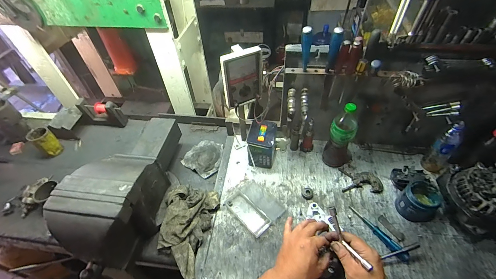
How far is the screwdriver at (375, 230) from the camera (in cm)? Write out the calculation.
Opposite edges: (350, 206), (408, 261)
Actual span across the view ≈ 24.0 cm
Apparent span = √((408 - 350)² + (261 - 206)²) = 80 px
Focal length ≈ 240 px
Depth = focal length × actual span / apparent span = 240 × 24.0 / 80 = 72.0 cm
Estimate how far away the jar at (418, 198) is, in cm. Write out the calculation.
Opposite edges: (395, 201), (442, 201)
Actual span across the view ≈ 14.5 cm
Apparent span = 442 - 395 = 47 px
Depth = focal length × actual span / apparent span = 240 × 14.5 / 47 = 74.0 cm
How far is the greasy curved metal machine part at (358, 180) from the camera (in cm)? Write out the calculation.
Opposite edges: (342, 189), (383, 191)
Actual span across the view ≈ 14.6 cm
Apparent span = √((383 - 342)² + (191 - 189)²) = 41 px
Depth = focal length × actual span / apparent span = 240 × 14.6 / 41 = 85.5 cm
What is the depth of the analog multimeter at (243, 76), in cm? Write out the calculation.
Opposite edges: (234, 45), (234, 107)
Actual span across the view ≈ 19.2 cm
Apparent span = 107 - 45 = 62 px
Depth = focal length × actual span / apparent span = 240 × 19.2 / 62 = 74.3 cm
